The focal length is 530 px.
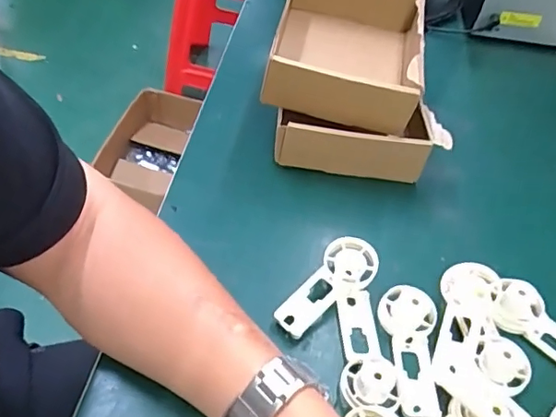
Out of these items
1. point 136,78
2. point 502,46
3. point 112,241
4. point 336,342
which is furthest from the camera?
point 136,78

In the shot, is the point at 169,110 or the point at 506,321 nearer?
the point at 506,321

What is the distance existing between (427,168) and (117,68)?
1.404 metres

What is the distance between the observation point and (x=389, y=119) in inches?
18.41

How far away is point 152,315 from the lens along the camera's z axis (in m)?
0.325

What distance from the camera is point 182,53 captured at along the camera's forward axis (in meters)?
1.472

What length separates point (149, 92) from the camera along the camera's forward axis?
1435mm

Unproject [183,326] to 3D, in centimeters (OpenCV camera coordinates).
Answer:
(-5.8, 7.1, 32.2)

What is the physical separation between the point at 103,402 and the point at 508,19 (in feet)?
2.042

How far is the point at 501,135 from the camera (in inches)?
23.01

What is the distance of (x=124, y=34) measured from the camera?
1665mm

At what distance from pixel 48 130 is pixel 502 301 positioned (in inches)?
13.79

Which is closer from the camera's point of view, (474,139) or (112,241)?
(112,241)

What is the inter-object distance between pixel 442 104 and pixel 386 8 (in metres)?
0.118

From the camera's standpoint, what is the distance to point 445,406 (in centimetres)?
37.0

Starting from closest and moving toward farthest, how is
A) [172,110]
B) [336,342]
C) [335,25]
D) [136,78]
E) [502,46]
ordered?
[336,342] < [335,25] < [502,46] < [172,110] < [136,78]

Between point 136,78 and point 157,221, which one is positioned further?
point 136,78

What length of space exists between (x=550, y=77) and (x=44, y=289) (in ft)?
1.997

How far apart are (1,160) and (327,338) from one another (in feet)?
0.867

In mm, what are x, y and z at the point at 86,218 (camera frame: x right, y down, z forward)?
(-129, 7, 344)

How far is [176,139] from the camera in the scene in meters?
1.513

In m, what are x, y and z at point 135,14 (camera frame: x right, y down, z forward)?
(-0.459, -0.624, 1.628)

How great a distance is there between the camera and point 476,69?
660mm
